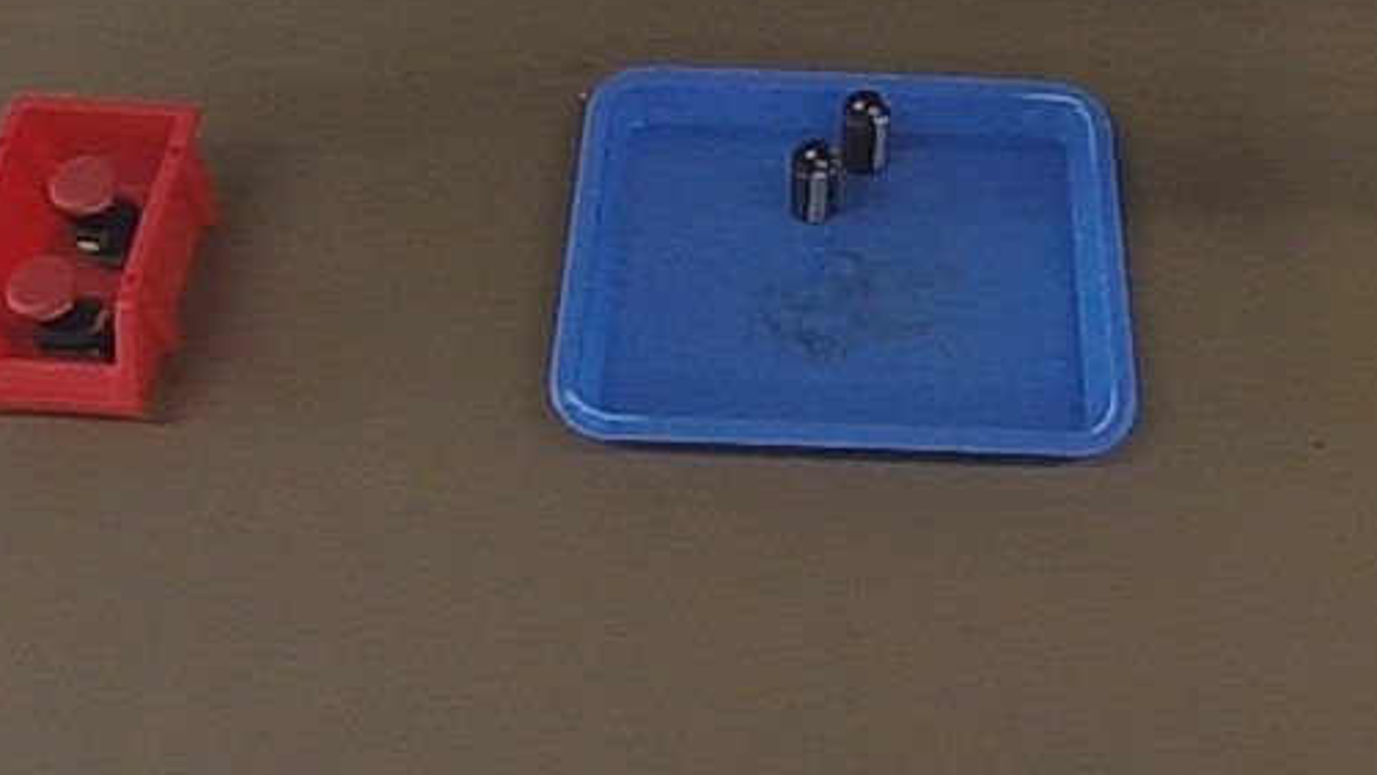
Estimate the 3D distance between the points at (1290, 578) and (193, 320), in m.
0.650
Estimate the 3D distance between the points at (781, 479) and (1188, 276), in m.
0.286
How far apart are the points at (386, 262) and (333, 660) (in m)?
0.250
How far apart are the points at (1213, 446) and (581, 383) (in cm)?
36.5
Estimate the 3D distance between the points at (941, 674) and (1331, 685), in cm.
20.7
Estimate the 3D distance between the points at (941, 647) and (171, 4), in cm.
67.3
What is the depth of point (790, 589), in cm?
91.7
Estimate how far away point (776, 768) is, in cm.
86.2
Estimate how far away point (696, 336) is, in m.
1.004
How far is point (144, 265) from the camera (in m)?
0.952
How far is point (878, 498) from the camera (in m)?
0.949
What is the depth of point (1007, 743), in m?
0.871
